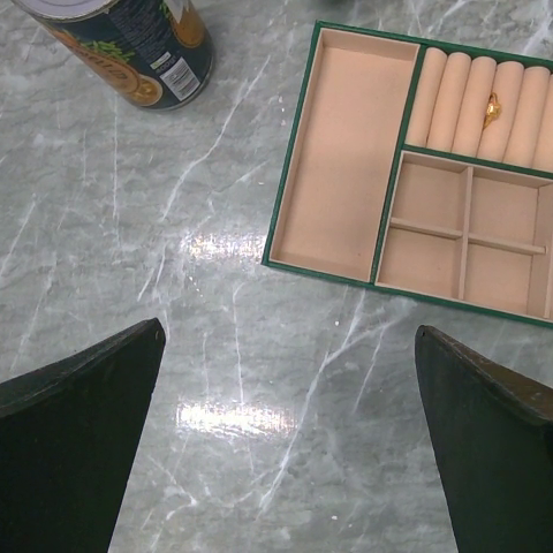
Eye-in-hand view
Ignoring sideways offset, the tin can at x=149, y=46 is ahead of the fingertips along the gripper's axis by 16.2 centimetres.
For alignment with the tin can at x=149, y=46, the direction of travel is left.
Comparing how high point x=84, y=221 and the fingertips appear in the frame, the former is higher.
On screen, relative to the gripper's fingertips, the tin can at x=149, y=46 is higher.
